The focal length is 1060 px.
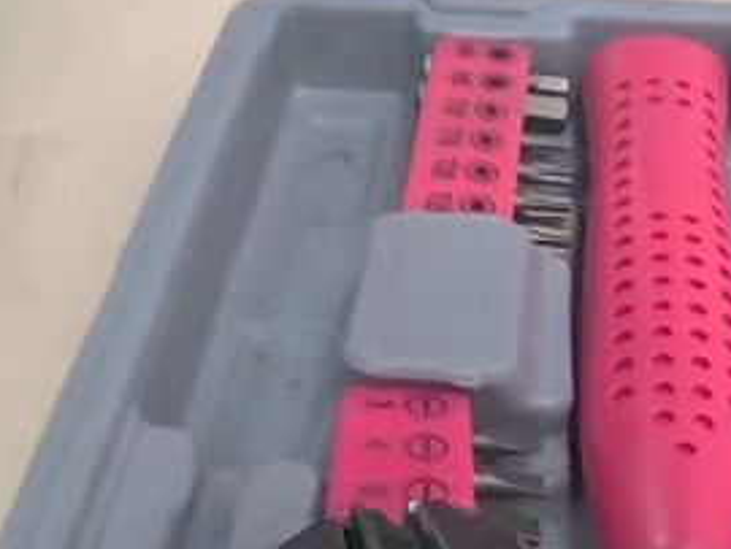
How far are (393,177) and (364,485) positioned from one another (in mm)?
74

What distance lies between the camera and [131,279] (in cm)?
15.1

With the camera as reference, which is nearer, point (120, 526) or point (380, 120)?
point (120, 526)

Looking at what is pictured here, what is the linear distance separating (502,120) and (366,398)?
62 mm

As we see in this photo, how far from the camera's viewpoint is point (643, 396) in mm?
131

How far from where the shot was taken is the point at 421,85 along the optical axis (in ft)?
0.62

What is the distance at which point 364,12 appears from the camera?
19.8cm

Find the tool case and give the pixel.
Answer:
(228,288)

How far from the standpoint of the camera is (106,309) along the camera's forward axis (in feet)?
0.48

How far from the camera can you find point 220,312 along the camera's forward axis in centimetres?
16.5

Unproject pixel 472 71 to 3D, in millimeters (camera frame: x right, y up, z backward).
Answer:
(17, 33, -184)

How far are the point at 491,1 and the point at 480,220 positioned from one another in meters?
0.06

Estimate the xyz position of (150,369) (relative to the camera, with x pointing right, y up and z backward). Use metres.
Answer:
(-0.029, -0.013, -0.141)

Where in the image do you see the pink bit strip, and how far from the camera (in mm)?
[404,439], 126 mm

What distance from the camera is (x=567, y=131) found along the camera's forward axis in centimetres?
18.2

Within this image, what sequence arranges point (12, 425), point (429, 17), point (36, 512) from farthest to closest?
point (429, 17) > point (12, 425) > point (36, 512)

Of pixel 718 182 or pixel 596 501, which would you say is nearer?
pixel 596 501

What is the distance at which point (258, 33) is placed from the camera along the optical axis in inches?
7.73

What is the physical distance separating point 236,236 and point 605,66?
68mm
